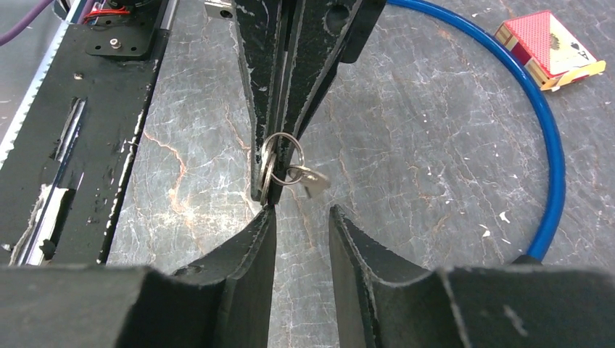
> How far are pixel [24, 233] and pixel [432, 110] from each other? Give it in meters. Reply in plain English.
Measured in 3D, the distance from pixel [24, 233] to pixel [432, 110] is 0.400 meters.
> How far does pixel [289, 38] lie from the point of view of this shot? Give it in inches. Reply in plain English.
The camera sees pixel [289, 38] at a depth of 4.3 inches.
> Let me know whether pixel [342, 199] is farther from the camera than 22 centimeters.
Yes.
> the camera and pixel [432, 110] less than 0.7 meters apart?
Yes.
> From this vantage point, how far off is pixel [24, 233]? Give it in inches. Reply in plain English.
Pixel [24, 233] appears at a camera distance of 10.5 inches.
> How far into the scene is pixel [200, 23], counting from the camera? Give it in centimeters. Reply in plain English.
Seen from the camera, pixel [200, 23] lies at a depth of 38.0 centimeters.
